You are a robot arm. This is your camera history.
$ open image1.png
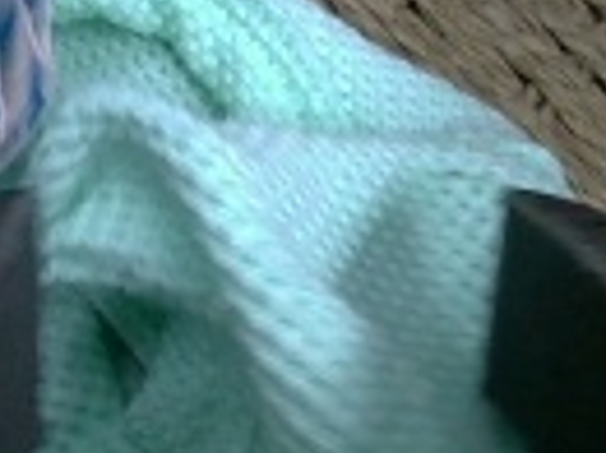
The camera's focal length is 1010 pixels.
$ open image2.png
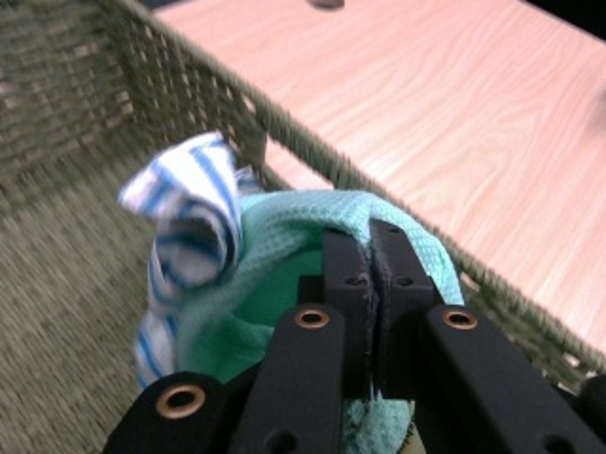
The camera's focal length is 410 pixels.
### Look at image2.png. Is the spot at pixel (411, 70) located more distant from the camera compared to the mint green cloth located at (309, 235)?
Yep.

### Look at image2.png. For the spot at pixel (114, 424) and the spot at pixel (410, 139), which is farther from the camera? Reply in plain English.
Comparing the spot at pixel (114, 424) with the spot at pixel (410, 139), the object at greater depth is the spot at pixel (410, 139).

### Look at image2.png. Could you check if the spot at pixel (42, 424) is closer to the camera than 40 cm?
Yep.

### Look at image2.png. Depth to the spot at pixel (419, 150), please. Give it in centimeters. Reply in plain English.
The distance from the camera to the spot at pixel (419, 150) is 36.2 cm.

